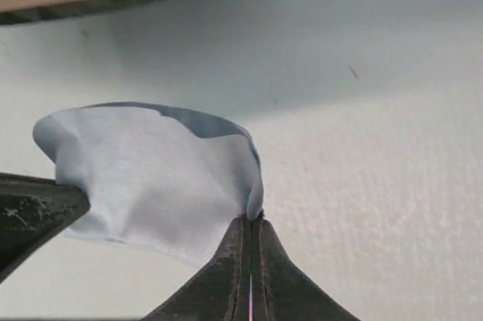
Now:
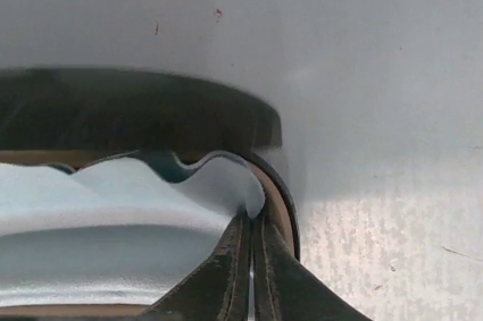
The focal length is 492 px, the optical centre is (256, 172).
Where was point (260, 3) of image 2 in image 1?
out of view
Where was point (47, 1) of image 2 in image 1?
out of view
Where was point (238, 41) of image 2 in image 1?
out of view
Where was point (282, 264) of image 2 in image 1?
on the gripper
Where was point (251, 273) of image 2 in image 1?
on the gripper
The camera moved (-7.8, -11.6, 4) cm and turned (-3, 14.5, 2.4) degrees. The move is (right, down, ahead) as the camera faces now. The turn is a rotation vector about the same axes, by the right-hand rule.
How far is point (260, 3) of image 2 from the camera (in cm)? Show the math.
In image 1: out of view, so can't triangulate
Depth by eye ≈ 13.0 cm
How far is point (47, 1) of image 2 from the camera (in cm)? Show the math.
In image 1: out of view, so can't triangulate
Depth by eye ≈ 14.0 cm
